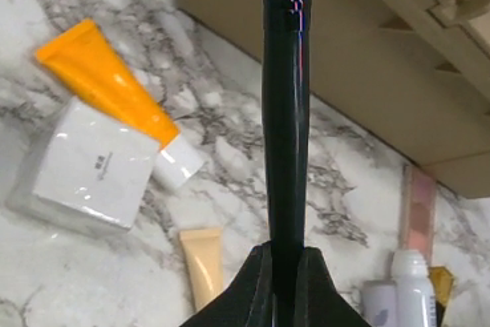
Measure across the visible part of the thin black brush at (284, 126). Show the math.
Real span: about 1.1 cm
Edges: (263, 126), (308, 126)
Span in pixels = 308 - 263 = 45 px
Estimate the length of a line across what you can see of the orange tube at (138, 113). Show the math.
Real span: about 11.6 cm
Edges: (61, 35), (196, 171)
Span in pixels = sqrt((196 - 61)^2 + (171 - 35)^2) = 192 px
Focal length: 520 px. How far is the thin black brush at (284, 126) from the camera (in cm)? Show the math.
Depth = focal length * real span / span in pixels = 520 * 1.1 / 45 = 12.7 cm
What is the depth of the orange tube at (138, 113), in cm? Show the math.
Depth = focal length * real span / span in pixels = 520 * 11.6 / 192 = 31.4 cm
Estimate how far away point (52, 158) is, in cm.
26.3
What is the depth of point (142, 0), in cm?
36.6
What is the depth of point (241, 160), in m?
0.405
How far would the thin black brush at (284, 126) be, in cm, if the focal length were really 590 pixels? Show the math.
Depth = focal length * real span / span in pixels = 590 * 1.1 / 45 = 14.4 cm
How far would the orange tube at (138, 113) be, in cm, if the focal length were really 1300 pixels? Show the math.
Depth = focal length * real span / span in pixels = 1300 * 11.6 / 192 = 78.5 cm
